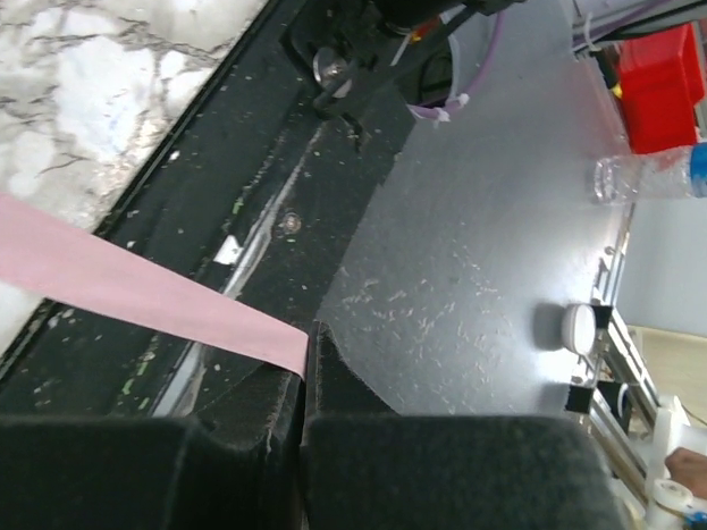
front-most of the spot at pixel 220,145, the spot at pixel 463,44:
spot at pixel 220,145
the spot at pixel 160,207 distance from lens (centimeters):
23
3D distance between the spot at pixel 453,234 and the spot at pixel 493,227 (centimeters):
7
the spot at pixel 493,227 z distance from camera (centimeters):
45
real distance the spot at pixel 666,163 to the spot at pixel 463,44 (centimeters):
33
